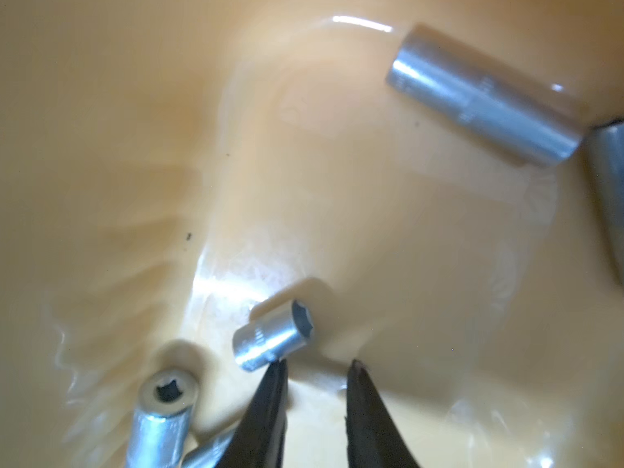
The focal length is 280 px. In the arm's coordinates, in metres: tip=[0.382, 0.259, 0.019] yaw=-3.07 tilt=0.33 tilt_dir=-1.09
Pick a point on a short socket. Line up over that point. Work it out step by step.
Short socket: pixel (274, 337)
Spot straight below the gripper: (316, 372)
Offset right in the image ≈ -0.013 m
Offset up in the image ≈ 0.016 m
Image right, in the arm's axes = (cos(yaw), sin(yaw)) = (cos(-3.07), sin(-3.07)) = (-0.997, -0.072)
Image up, in the arm's axes = (-sin(yaw), cos(yaw)) = (0.072, -0.997)
Move = offset right × image right + offset up × image up = -0.013 × (-0.997, -0.072) + 0.016 × (0.072, -0.997) = (0.014, -0.015) m
Goal = tip + move = (0.382, 0.259) + (0.014, -0.015) = (0.396, 0.244) m
Length of the move = √(0.014² + (-0.015)²) = 0.021 m
Lined up already (within 0.02 m)? 0.021 ≥ 0.02, so no
